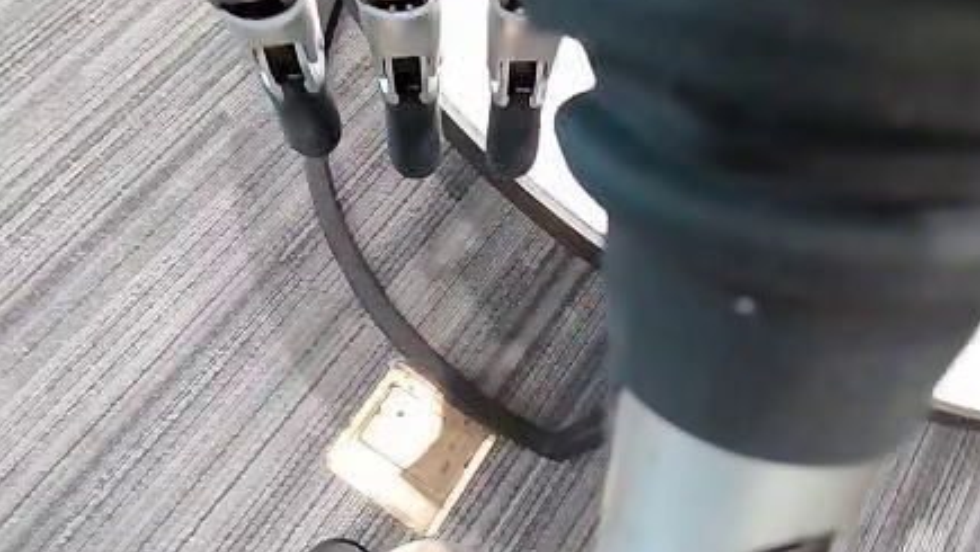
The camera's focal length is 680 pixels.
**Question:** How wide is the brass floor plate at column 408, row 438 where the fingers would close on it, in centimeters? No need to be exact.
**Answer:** 11 cm.

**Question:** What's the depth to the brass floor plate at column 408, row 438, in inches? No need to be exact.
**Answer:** 24 in.

